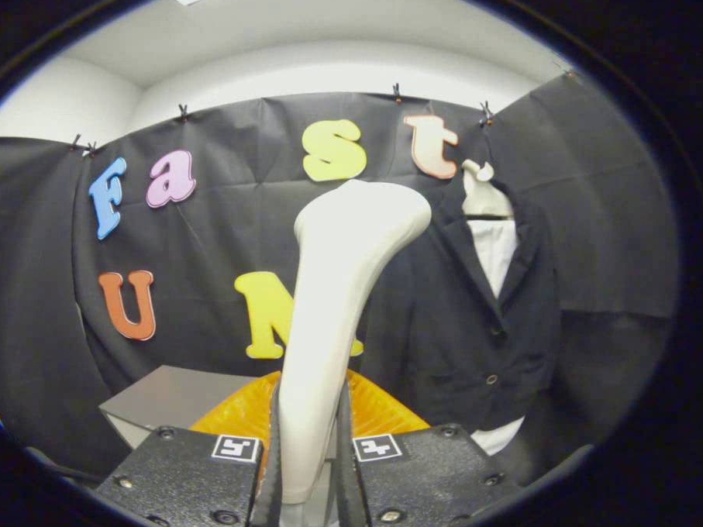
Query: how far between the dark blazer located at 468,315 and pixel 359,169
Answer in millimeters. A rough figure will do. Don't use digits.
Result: Five hundred thirty-four millimetres
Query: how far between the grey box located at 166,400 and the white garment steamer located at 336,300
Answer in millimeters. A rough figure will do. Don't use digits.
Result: Five hundred sixty-two millimetres
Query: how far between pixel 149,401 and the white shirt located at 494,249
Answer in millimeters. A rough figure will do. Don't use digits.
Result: Eight hundred ten millimetres
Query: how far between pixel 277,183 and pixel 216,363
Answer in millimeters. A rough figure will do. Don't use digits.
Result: Six hundred eighty-one millimetres
